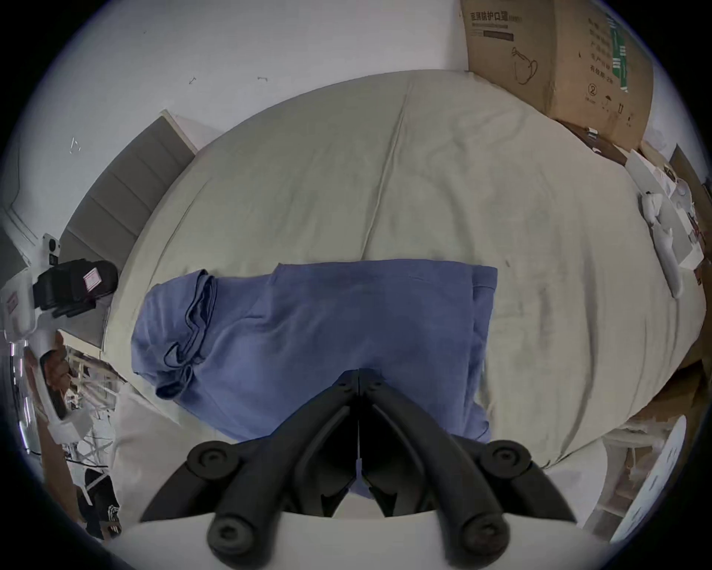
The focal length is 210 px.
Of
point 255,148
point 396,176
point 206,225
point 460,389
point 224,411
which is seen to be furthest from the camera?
point 255,148

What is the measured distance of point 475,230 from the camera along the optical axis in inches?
6.87

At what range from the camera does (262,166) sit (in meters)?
0.349

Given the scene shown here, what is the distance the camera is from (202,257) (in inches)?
10.77

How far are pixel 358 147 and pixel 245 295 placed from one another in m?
0.267

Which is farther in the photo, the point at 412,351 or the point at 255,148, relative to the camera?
the point at 255,148

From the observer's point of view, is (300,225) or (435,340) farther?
(300,225)

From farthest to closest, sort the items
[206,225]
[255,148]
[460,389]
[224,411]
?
1. [255,148]
2. [206,225]
3. [224,411]
4. [460,389]

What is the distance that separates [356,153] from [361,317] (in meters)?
0.251

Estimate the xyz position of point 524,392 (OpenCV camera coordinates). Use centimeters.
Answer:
(12.4, 7.9, 10.9)

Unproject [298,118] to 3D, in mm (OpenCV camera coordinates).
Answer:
(-158, -461, 450)

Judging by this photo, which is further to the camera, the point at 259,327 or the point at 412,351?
the point at 259,327

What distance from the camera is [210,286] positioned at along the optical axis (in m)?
0.215

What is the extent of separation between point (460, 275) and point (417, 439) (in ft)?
0.409

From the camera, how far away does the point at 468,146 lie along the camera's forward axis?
23.1cm

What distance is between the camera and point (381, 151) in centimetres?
26.4

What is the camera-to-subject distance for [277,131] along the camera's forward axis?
1.454 ft

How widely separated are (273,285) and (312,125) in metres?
0.421

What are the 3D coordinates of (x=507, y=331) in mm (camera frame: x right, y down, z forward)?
(116, 35, 132)

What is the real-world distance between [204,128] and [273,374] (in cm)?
135.6

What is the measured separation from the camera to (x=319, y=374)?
0.144 m

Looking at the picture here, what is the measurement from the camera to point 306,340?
0.158 m

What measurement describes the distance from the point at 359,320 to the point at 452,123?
1.189ft
